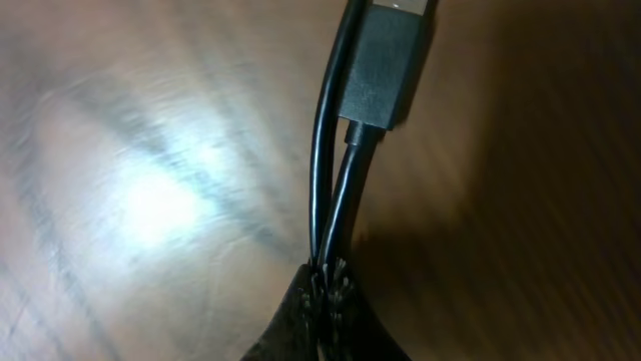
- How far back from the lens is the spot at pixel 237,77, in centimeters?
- Roughly 9.0 cm from the viewpoint.
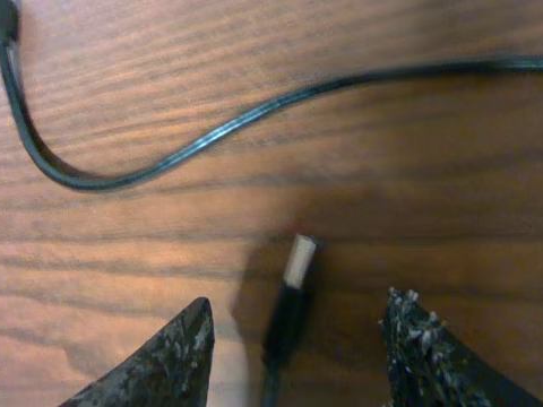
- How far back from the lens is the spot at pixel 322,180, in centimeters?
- Roughly 11.0 cm from the viewpoint.
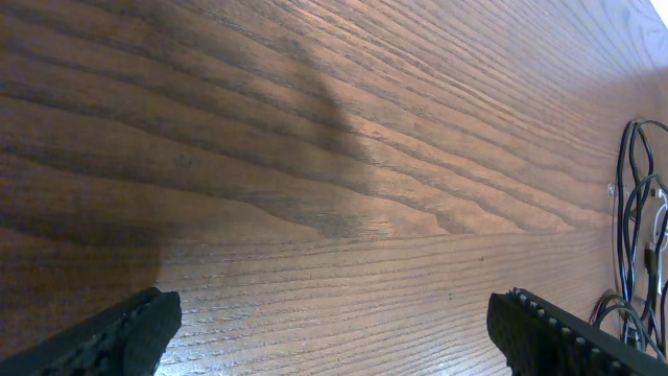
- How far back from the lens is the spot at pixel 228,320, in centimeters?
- Roughly 12.1 cm from the viewpoint.
